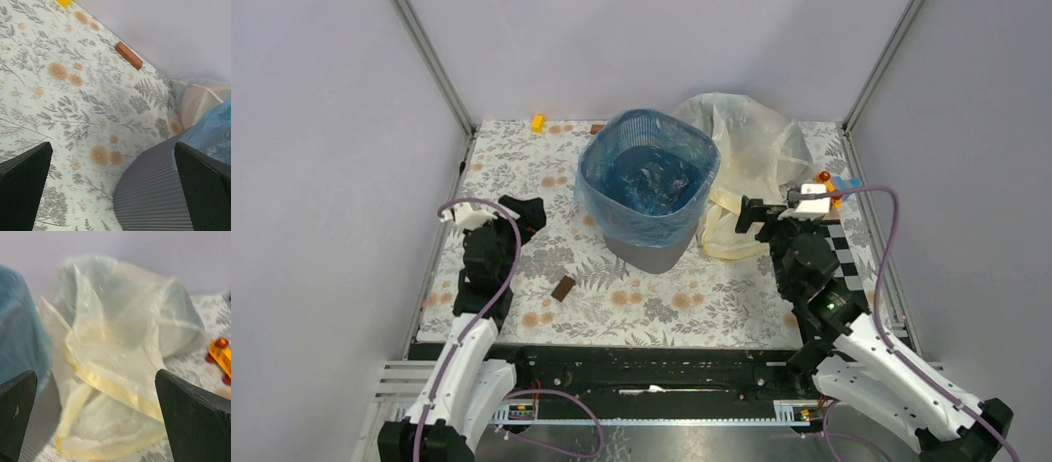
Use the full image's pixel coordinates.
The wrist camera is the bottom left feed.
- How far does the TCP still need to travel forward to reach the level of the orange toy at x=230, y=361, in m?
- About 0.178 metres.
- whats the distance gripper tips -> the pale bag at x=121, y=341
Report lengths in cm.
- My estimate: 31.3 centimetres.
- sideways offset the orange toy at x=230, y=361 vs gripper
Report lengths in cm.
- Around 28.2 centimetres to the right.
